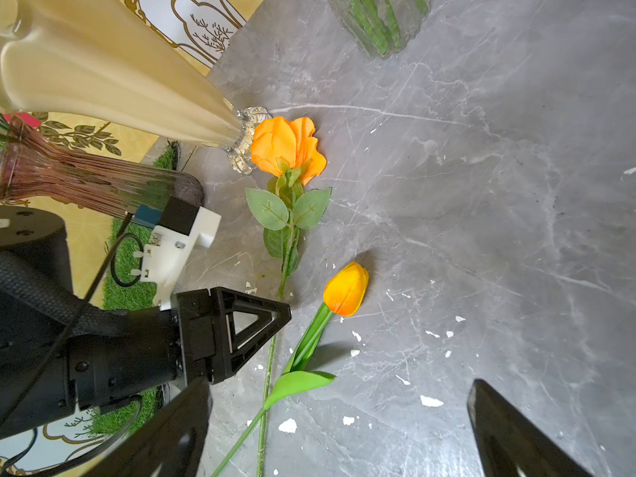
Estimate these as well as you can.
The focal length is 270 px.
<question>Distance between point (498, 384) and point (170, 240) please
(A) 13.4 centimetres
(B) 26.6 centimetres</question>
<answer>(B) 26.6 centimetres</answer>
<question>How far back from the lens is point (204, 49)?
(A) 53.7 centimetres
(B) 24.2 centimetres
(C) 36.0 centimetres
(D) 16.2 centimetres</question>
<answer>(A) 53.7 centimetres</answer>
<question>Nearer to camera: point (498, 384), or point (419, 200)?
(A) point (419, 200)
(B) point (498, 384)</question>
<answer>(B) point (498, 384)</answer>
